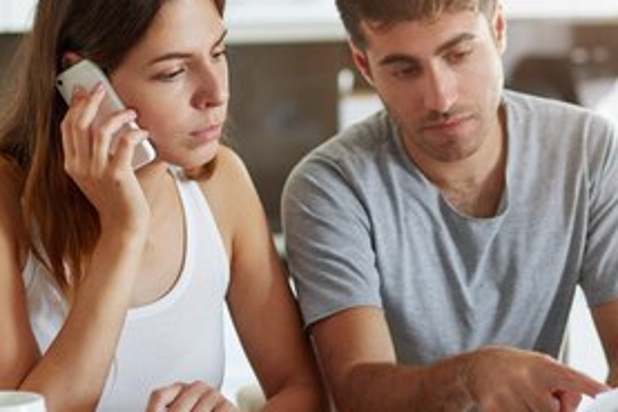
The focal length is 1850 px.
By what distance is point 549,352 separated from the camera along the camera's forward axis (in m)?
2.58

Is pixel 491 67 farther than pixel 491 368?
Yes

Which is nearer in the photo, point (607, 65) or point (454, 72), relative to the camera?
point (454, 72)

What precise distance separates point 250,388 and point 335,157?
47cm

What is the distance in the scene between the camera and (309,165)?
247 cm

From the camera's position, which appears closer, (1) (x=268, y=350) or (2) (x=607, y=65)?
(1) (x=268, y=350)

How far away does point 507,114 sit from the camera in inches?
100

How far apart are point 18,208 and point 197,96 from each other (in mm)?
270

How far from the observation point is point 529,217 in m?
2.52

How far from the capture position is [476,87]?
7.78 ft

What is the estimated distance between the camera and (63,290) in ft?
7.83

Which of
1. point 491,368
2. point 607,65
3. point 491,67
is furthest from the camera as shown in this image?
point 607,65

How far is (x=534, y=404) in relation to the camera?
1.97 meters

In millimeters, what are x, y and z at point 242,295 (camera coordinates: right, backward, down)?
(-89, -2454, 118)

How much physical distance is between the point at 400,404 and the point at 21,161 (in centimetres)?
61

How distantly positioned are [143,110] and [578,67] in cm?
262

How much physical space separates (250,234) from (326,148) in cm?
16

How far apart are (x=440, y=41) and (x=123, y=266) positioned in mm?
488

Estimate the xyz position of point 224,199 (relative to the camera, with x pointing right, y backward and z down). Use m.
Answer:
(-0.11, -2.51, -0.01)

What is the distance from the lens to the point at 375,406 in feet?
7.13

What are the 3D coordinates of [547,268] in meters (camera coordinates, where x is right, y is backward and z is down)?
(0.33, -2.53, 0.09)

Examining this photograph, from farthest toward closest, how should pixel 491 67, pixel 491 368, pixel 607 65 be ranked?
pixel 607 65
pixel 491 67
pixel 491 368

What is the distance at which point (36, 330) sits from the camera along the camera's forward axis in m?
2.39
